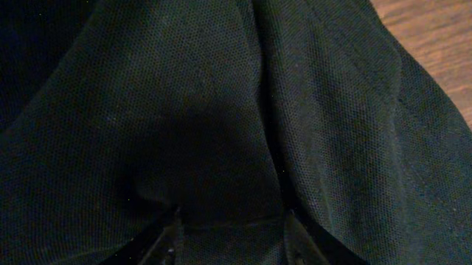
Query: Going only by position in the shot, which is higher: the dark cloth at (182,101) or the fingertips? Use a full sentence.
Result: The dark cloth at (182,101) is higher in the shot.
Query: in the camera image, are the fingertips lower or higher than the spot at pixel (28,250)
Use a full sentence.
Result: In the camera image, the fingertips appear higher than the spot at pixel (28,250).
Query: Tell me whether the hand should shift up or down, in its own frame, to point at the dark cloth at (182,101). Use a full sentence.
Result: In the tool frame, the vertical direction toward the dark cloth at (182,101) is up.
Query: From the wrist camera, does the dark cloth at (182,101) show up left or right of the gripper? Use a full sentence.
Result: Horizontally, the dark cloth at (182,101) is offset from the gripper to the left.
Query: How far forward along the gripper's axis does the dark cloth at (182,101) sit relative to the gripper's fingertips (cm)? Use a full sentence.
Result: Measured along the approach axis, the fingertips are short of the dark cloth at (182,101) by 1.4 centimetres.
